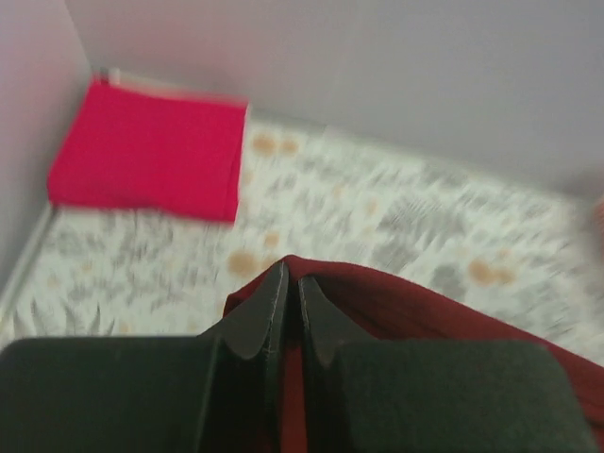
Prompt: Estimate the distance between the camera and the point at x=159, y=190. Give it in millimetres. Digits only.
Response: 483

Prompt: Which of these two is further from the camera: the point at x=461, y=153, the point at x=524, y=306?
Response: point at x=461, y=153

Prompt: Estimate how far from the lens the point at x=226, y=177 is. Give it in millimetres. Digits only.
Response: 513

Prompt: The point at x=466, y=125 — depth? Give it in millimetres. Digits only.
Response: 589

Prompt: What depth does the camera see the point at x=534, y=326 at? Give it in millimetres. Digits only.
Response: 538

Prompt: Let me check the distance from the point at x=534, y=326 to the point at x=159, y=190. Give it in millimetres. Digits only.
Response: 567

